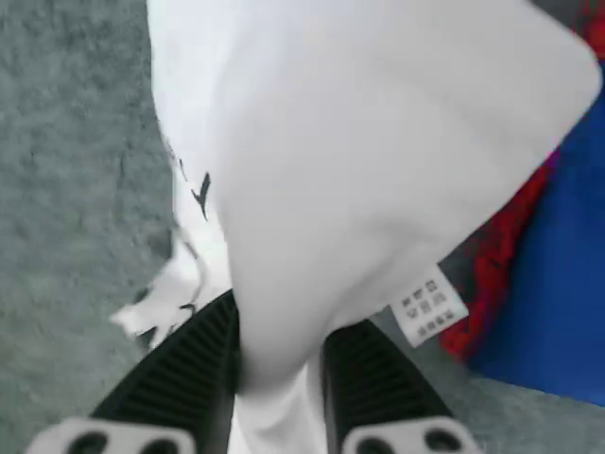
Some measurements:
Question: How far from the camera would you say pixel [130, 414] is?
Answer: approx. 8.8 centimetres

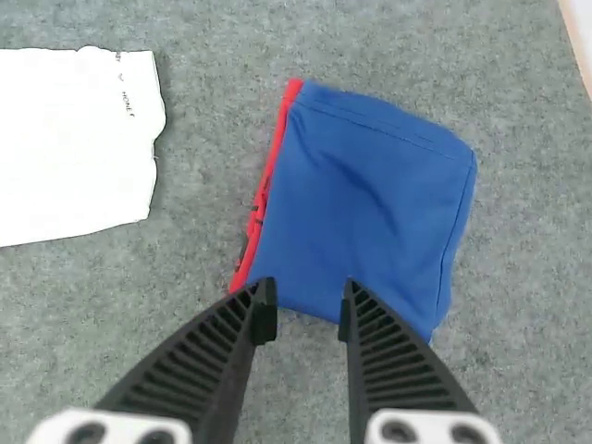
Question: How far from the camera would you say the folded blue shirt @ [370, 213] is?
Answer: approx. 30.5 centimetres

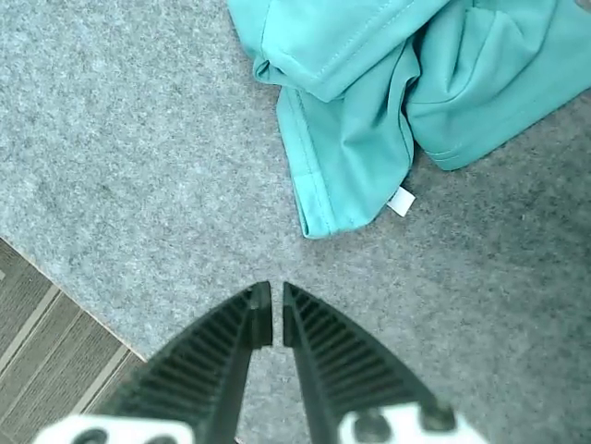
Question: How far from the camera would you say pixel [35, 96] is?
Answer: approx. 28.4 centimetres

